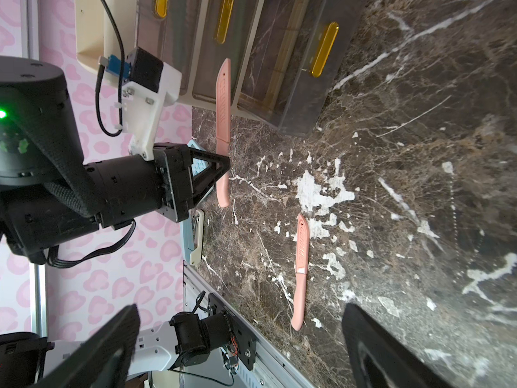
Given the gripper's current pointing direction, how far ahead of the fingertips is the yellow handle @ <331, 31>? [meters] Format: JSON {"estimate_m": 0.219}
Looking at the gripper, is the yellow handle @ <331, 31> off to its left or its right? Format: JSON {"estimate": "right"}
